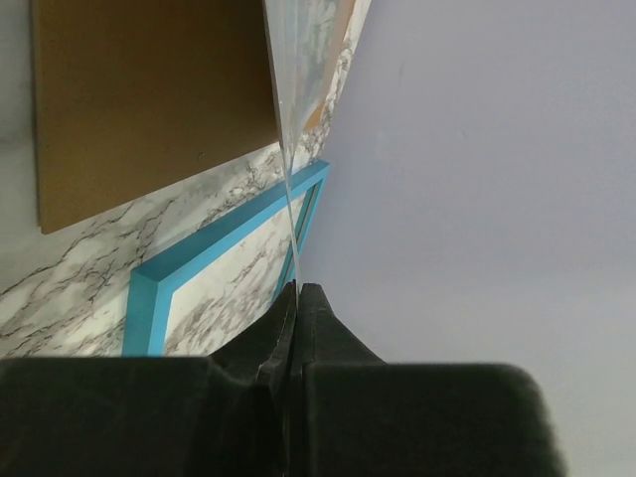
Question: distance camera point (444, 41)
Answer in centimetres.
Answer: Somewhere near 55.4 cm.

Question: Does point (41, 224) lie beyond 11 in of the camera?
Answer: no

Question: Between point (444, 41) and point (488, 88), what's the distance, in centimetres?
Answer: Around 9.3 cm, point to point.

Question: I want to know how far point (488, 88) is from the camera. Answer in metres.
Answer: Looks like 0.562 m.

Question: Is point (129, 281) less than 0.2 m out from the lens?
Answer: no

